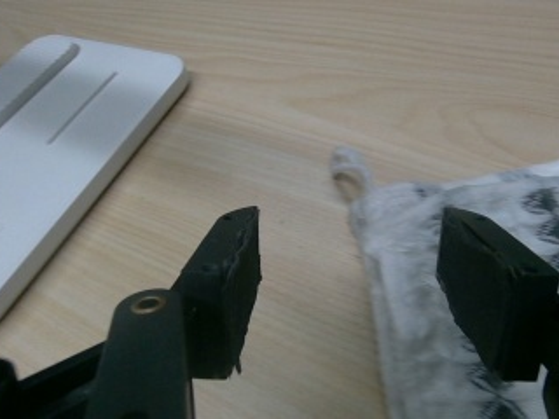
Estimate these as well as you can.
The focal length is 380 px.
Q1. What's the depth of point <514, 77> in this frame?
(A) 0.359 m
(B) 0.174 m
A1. B

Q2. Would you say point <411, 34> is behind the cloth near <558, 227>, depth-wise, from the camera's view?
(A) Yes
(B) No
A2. A

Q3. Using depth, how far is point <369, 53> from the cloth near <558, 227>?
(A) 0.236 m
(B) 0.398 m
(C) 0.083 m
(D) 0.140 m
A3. D

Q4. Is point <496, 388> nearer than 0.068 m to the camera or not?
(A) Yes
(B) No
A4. B

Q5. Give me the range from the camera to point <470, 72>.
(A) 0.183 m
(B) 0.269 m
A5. A

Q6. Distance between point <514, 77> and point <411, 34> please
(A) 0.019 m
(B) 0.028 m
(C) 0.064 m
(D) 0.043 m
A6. C

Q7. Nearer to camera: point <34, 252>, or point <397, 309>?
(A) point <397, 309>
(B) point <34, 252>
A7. A

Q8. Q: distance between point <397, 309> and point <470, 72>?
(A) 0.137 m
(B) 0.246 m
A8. A

